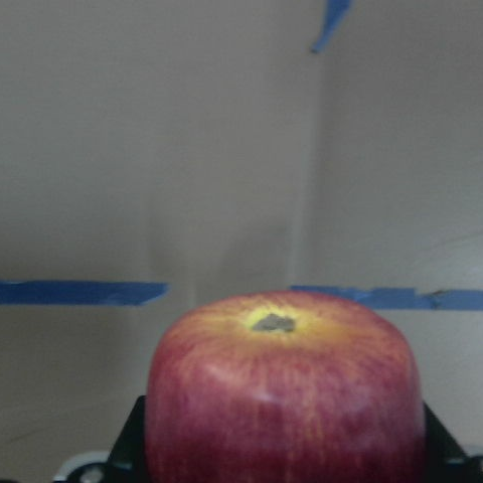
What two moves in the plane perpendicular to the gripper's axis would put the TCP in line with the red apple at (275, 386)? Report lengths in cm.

left: 0.2; up: 1.8

